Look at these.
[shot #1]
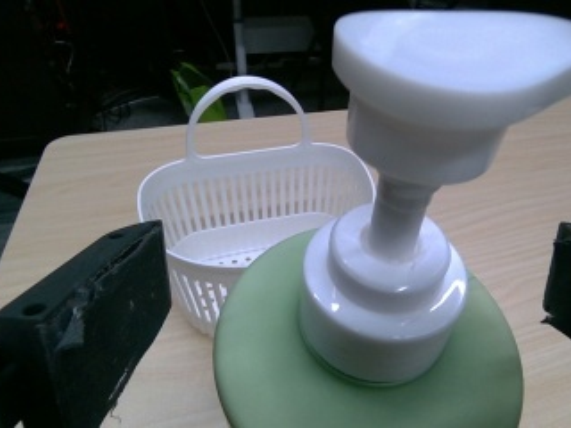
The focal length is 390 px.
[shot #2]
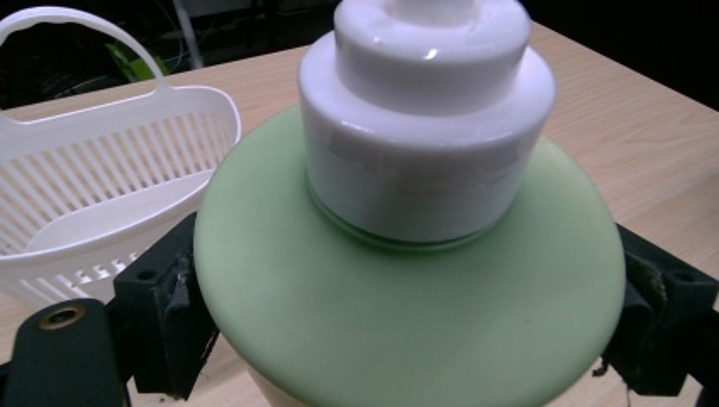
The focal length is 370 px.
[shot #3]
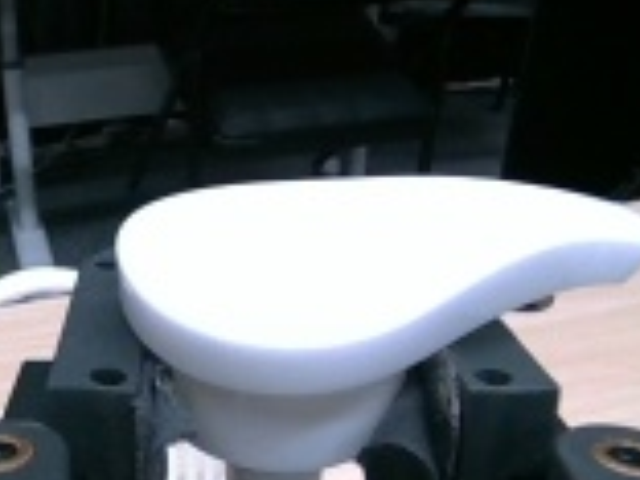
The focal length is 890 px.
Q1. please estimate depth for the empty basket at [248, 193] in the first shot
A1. From the lens, the empty basket at [248, 193] in the first shot is about 324 mm away.

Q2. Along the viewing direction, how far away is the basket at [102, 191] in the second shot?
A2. The camera sees the basket at [102, 191] in the second shot at a depth of 263 mm.

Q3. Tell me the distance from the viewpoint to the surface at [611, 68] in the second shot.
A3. The surface at [611, 68] in the second shot is at a depth of 481 mm.

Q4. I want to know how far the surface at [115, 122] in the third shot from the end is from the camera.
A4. The camera is separated from the surface at [115, 122] in the third shot from the end by 1705 mm.

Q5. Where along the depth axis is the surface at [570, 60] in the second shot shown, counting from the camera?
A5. The camera depth at the surface at [570, 60] in the second shot shown is 495 mm.

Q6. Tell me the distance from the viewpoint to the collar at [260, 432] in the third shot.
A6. The picture puts the collar at [260, 432] in the third shot at a depth of 87 mm.

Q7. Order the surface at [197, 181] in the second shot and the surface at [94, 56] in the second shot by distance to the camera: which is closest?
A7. Measured from the camera, the closer of the surface at [197, 181] in the second shot and the surface at [94, 56] in the second shot is the surface at [197, 181] in the second shot.

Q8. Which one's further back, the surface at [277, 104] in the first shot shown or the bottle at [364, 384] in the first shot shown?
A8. Given the surface at [277, 104] in the first shot shown and the bottle at [364, 384] in the first shot shown, the farther one from the lens is the surface at [277, 104] in the first shot shown.

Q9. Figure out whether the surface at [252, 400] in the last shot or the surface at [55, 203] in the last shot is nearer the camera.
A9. Out of the surface at [55, 203] in the last shot and the surface at [252, 400] in the last shot, closest to the camera is the surface at [252, 400] in the last shot.

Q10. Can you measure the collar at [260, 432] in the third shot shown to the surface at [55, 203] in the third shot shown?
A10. The distance from the collar at [260, 432] in the third shot shown to the surface at [55, 203] in the third shot shown is 1949 mm.

